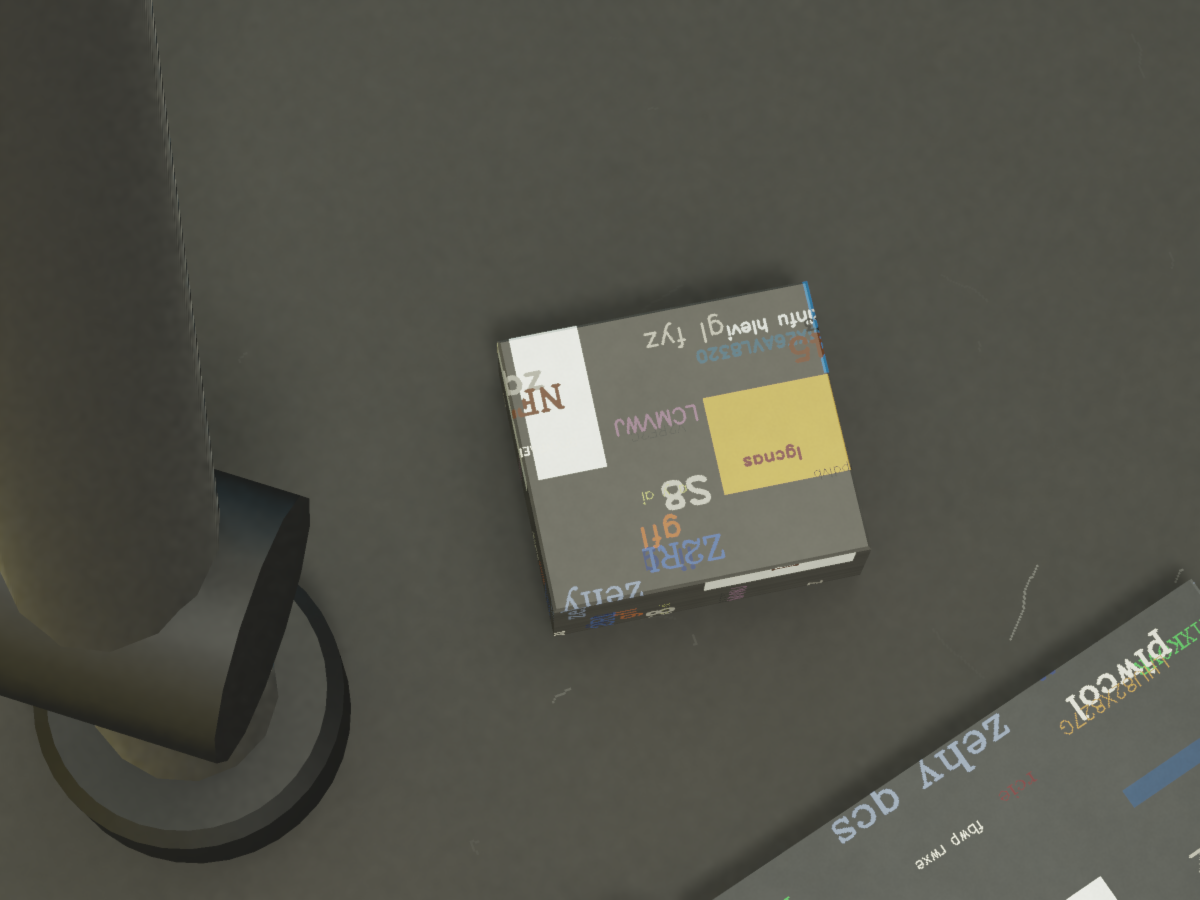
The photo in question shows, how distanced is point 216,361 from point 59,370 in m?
0.320

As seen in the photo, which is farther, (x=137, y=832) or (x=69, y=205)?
(x=137, y=832)

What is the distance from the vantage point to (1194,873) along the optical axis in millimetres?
744

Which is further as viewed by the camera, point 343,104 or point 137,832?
point 343,104

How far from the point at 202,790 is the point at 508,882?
0.085 meters

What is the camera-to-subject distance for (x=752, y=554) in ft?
2.474

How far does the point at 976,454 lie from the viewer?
2.605 ft

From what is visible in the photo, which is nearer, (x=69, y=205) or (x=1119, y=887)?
(x=69, y=205)

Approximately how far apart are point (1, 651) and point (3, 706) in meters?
0.177

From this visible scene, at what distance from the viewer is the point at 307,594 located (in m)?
0.749

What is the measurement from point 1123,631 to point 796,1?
0.663 ft

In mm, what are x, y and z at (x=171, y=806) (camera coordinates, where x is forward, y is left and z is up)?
(730, 106, -88)

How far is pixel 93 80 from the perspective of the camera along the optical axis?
41.0 cm

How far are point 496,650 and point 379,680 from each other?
32mm

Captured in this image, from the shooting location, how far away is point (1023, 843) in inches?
29.36

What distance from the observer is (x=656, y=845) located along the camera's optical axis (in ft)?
2.509

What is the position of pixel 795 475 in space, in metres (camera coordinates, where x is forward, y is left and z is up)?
(0.760, -0.050, -0.007)

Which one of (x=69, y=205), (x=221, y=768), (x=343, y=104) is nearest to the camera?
(x=69, y=205)

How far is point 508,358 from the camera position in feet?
2.517

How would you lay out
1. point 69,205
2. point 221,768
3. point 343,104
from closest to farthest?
point 69,205, point 221,768, point 343,104

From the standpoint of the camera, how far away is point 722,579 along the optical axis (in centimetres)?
75.3

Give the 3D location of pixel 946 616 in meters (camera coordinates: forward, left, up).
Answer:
(0.782, -0.092, -0.044)
